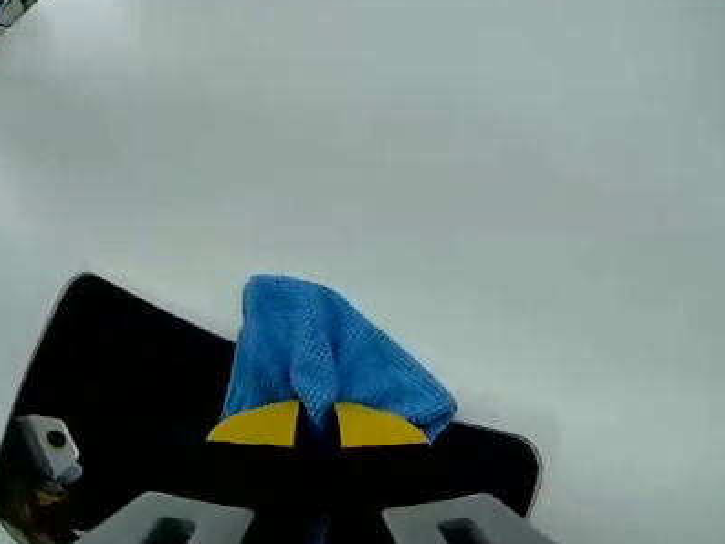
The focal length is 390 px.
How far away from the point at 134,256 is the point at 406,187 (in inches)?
5.33

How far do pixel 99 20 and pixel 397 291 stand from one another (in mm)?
423

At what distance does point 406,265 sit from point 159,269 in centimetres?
11.1

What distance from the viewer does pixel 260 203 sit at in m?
0.173

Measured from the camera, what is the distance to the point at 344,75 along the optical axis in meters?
0.206

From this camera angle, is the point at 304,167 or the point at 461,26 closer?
the point at 304,167

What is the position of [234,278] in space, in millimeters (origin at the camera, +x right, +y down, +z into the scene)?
(-54, 3, 158)

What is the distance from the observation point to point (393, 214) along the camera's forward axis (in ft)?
0.551

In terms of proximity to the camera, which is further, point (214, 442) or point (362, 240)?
point (362, 240)

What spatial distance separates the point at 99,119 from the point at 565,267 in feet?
0.975

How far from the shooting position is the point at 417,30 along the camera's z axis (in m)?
0.224

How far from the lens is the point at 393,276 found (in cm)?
15.7

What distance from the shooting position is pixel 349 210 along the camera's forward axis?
0.556 feet

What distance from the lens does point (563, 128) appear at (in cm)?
18.6

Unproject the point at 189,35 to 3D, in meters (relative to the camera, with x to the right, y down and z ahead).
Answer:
(-0.132, -0.188, 0.239)

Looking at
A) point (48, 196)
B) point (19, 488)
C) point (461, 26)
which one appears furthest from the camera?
point (461, 26)

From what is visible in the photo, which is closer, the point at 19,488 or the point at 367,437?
the point at 367,437

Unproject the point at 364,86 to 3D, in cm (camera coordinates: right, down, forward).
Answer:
(0.4, -10.5, 20.1)

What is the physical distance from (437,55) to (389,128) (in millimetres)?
74

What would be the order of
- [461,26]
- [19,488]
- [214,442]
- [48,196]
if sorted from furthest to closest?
1. [461,26]
2. [48,196]
3. [19,488]
4. [214,442]

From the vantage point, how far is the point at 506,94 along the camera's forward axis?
197 millimetres

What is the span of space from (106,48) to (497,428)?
40.0 centimetres

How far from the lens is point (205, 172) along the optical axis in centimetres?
18.2
